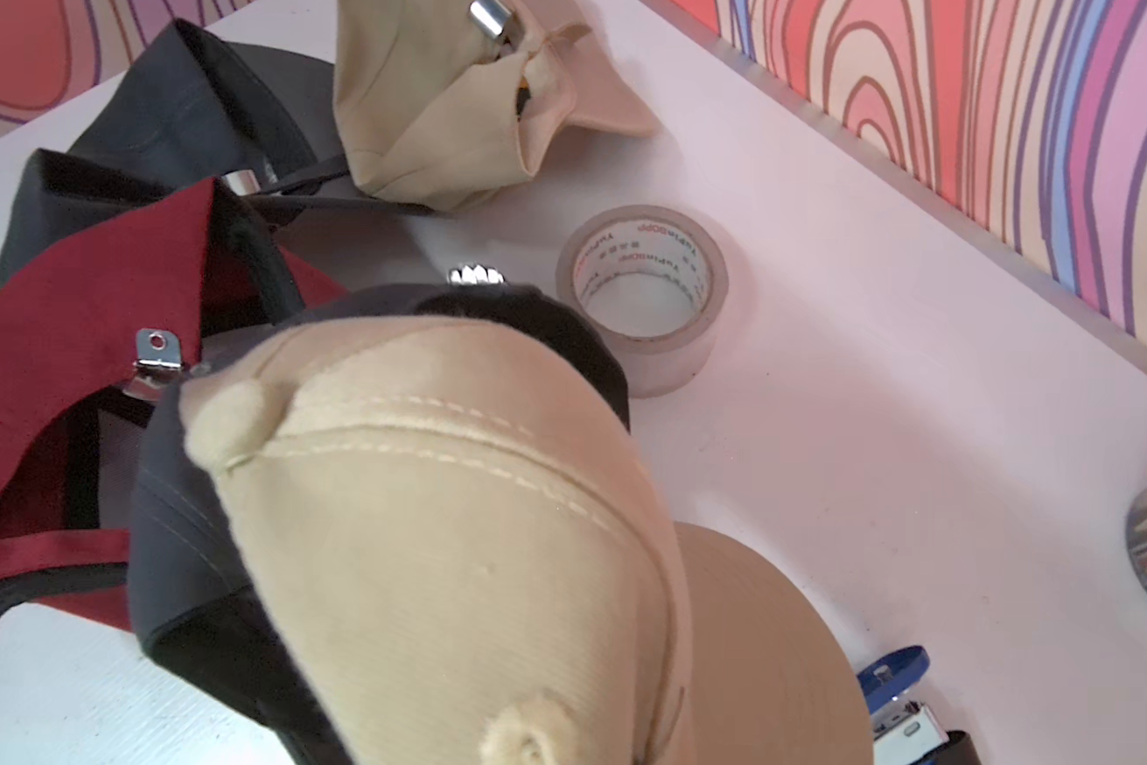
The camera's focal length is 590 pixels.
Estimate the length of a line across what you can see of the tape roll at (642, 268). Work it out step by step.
Actual span ≈ 10.6 cm
Edges: (596, 216), (705, 363)
Span in pixels = √((705 − 596)² + (363 − 216)²) = 183 px
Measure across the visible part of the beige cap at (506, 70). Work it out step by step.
Actual span ≈ 19.2 cm
Edges: (335, 70), (614, 70)
Span in pixels = 614 − 335 = 279 px
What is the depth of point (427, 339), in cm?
8.8
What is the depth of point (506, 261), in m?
0.402
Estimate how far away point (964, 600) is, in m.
0.312
